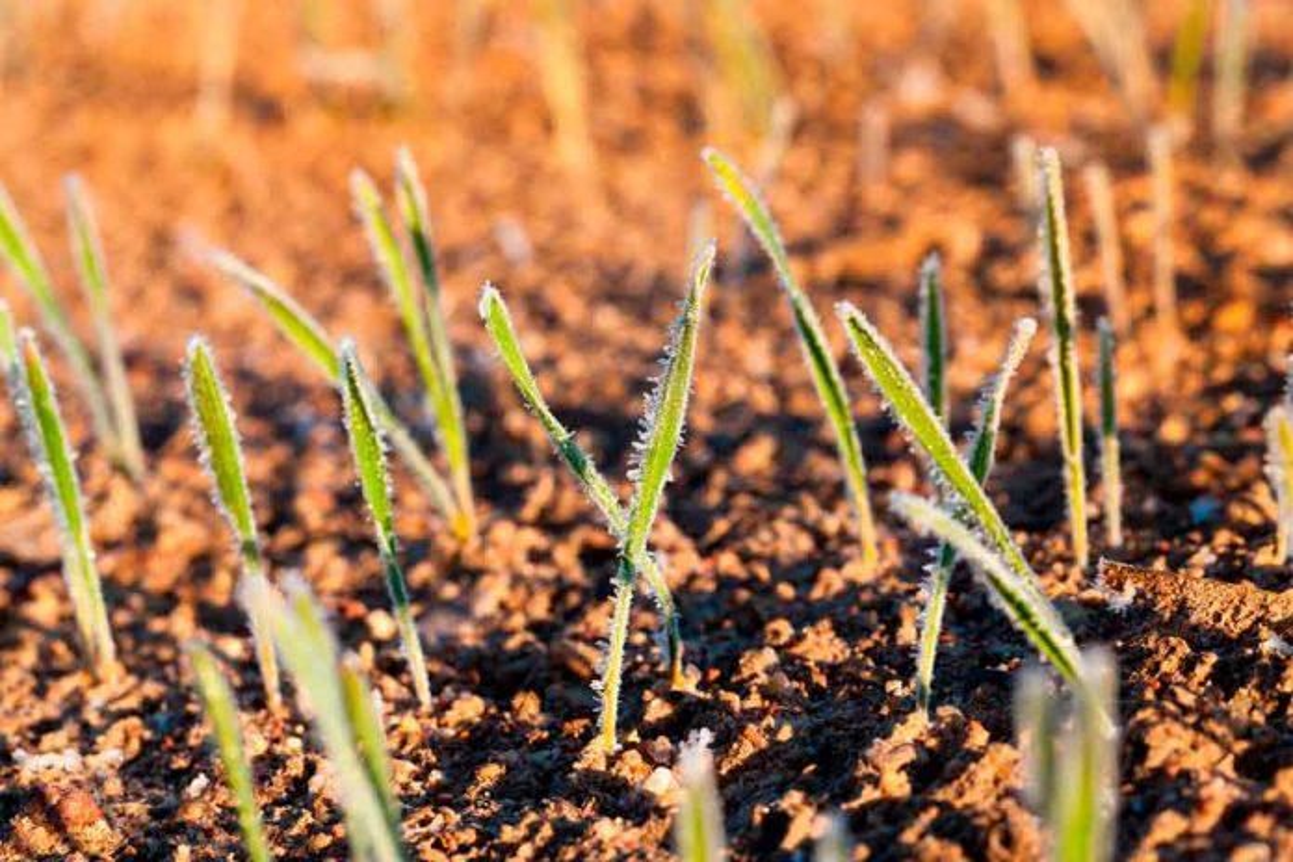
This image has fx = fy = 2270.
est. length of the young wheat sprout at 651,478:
8.0 cm.
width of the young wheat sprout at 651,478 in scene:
0.5 cm.
